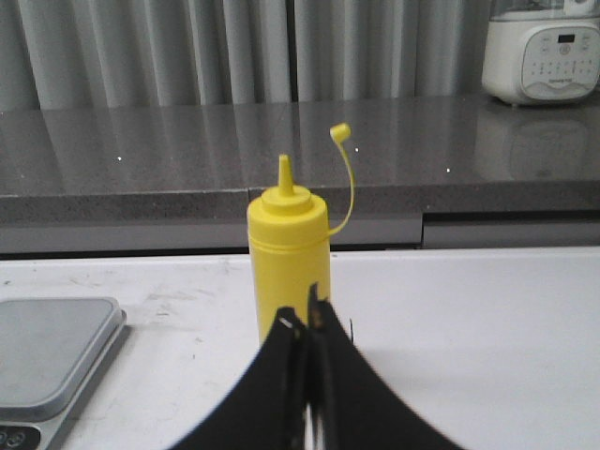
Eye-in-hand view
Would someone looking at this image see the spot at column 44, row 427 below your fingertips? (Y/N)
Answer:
Y.
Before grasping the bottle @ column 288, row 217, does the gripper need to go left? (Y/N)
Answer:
Y
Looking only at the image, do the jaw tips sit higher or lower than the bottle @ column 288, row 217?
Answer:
In the image, the jaw tips appear lower than the bottle @ column 288, row 217.
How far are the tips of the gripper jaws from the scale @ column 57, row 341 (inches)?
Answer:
The gap is 15.0 inches.
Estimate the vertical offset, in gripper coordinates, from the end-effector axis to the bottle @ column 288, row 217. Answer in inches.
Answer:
It's 1.8 inches down.
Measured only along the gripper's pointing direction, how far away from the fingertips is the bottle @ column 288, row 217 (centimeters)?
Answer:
Around 20.6 centimeters forward.
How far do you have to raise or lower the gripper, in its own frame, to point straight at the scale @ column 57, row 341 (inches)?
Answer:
It's 7.2 inches down in the gripper's frame.
